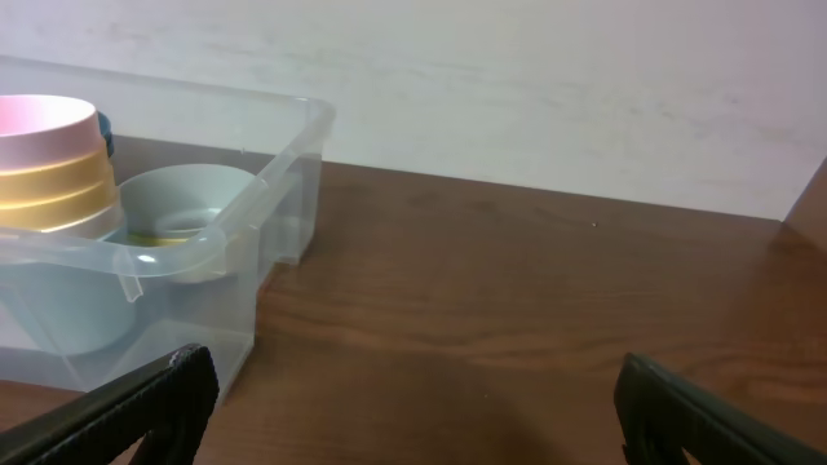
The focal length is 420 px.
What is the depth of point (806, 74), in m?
0.52
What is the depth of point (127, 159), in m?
0.44
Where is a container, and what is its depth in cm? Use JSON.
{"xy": [107, 302], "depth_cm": 19.5}
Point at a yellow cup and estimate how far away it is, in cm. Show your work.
Pixel: (35, 185)
Opposite edges: (50, 165), (58, 196)
Apparent size = sqrt((58 - 50)^2 + (196 - 165)^2) = 32 px
True size: about 1.6 cm
Depth = focal length * true size / apparent size = 420 * 1.6 / 32 = 21.0 cm
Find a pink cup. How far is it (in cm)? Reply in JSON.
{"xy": [67, 131], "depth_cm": 21.0}
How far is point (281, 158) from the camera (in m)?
0.28
